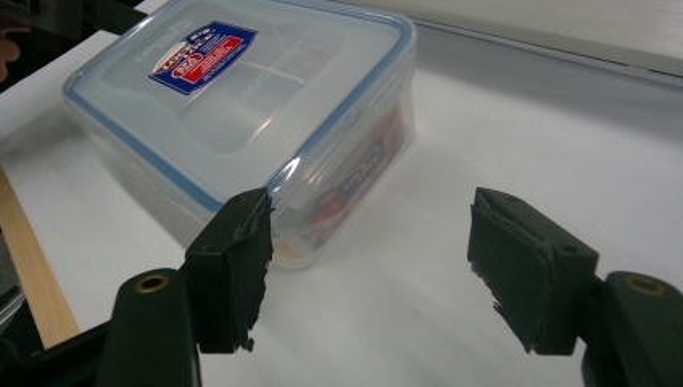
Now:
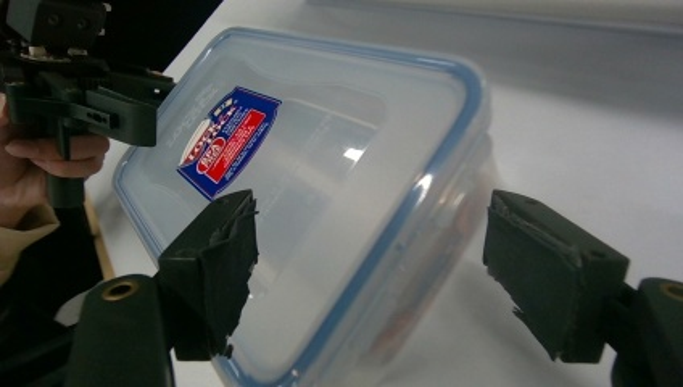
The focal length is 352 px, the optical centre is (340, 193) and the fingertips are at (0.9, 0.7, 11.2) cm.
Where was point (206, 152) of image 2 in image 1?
[182, 63]
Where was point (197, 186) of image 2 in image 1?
[172, 86]
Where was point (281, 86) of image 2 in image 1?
[255, 23]
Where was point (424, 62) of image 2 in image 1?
[371, 15]
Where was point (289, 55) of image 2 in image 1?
[263, 3]
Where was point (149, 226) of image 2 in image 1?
[110, 119]
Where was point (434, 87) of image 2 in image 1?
[378, 31]
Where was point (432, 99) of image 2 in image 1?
[375, 37]
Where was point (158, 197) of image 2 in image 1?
[124, 98]
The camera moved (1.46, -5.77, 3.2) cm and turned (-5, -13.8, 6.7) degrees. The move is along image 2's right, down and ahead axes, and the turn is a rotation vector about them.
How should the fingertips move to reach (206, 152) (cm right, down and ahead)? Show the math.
Same point in image 1: (182, 63)
Lens distortion: small
With the camera's turn undone = (182, 63) rotated by (5, 13.8, -6.7) degrees = (257, 53)
Shift in y = 53 − 152 = -99 px
Pixels from centre = 53 − 193 = -140 px
Depth = (focal length × move down − pixels from centre × move ahead) ÷ shift = (352 × (-5.77) − (-140) × 3.2) ÷ (-99) = (-2031.04 − (-448)) ÷ (-99) = -1583.04 ÷ (-99) = 16.0 cm
Right of the camera = (x − centre x) × depth ÷ focal length = (206 − 340) × 16.0 ÷ 352 = -6.1 cm
Down from the camera = (y − centre y) × depth ÷ focal length = (152 − 193) × 16.0 ÷ 352 = -1.9 cm
From the fingertips = (right, down, depth) − fingertips = (-6.1, -1.9, 16.0) − (0.9, 0.7, 11.2) = (-7.0, -2.6, 4.8) cm
Would closing now pinch that exact spot? no
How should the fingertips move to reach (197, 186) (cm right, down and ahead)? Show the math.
Same point in image 1: (172, 86)
Lens distortion: small
With the camera's turn undone = (172, 86) rotated by (5, 13.8, -6.7) degrees = (252, 77)
Shift in y = 77 − 186 = -109 px
Pixels from centre = 77 − 193 = -116 px
Depth = (focal length × move down − pixels from centre × move ahead) ÷ shift = (352 × (-5.77) − (-116) × 3.2) ÷ (-109) = (-2031.04 − (-371.2)) ÷ (-109) = -1659.84 ÷ (-109) = 15.2 cm
Right of the camera = (x − centre x) × depth ÷ focal length = (197 − 340) × 15.2 ÷ 352 = -6.2 cm
Down from the camera = (y − centre y) × depth ÷ focal length = (186 − 193) × 15.2 ÷ 352 = -0.3 cm
From the fingertips = (right, down, depth) − fingertips = (-6.2, -0.3, 15.2) − (0.9, 0.7, 11.2) = (-7.1, -1.0, 4.0) cm
Would closing now pinch that exact spot? no
